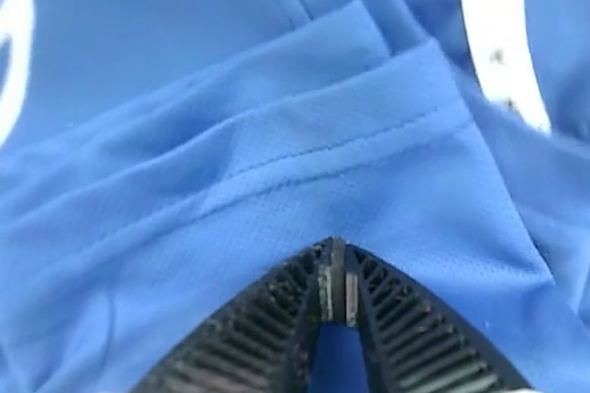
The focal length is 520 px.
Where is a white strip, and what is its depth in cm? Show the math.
Pixel: (496, 22)
Opposite edges: (465, 25), (525, 17)
Span in the image = √((525 − 465)² + (25 − 17)²) = 61 px
Real span ≈ 1.4 cm
Depth = focal length × real span ÷ span in the image = 520 × 1.4 ÷ 61 = 11.9 cm
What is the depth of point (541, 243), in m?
0.126
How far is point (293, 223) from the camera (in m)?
0.124
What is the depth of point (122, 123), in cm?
12.3
